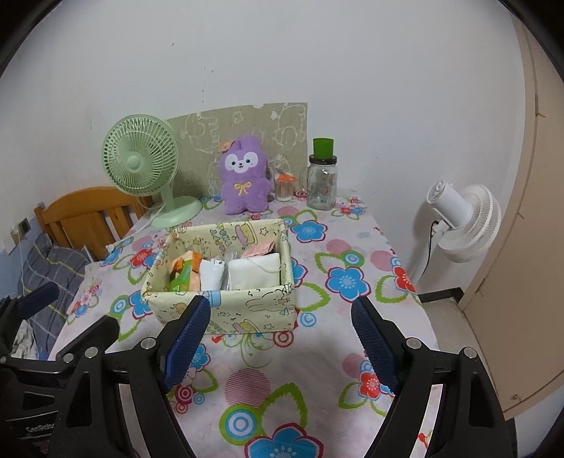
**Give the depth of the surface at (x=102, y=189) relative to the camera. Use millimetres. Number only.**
615

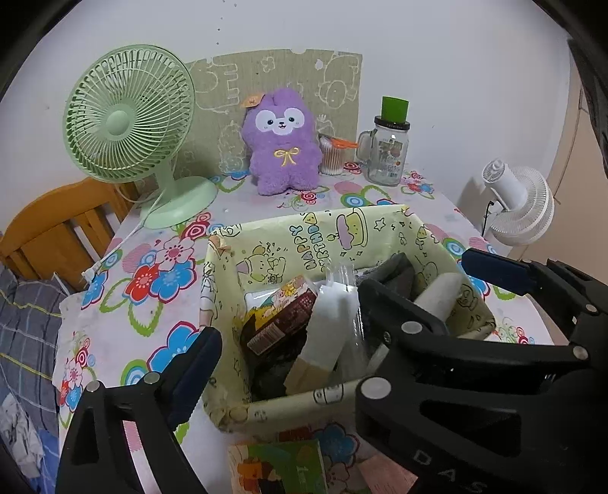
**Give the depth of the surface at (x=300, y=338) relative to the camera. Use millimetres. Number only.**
181

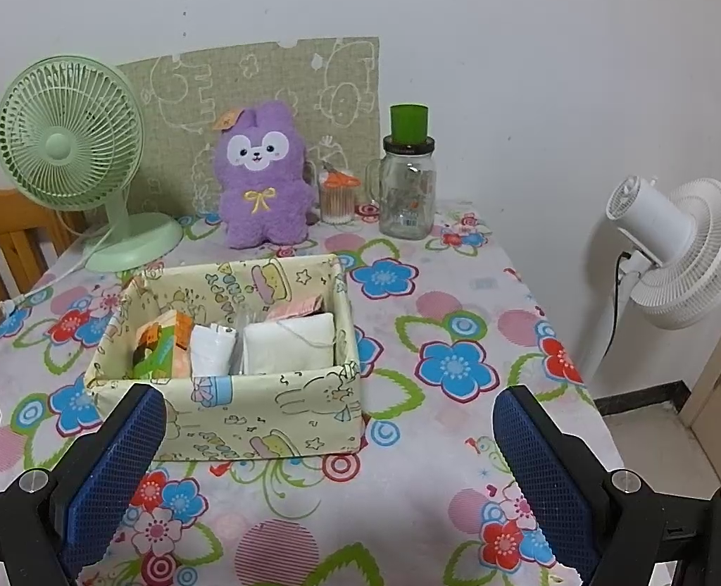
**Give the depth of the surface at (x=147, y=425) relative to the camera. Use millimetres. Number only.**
97

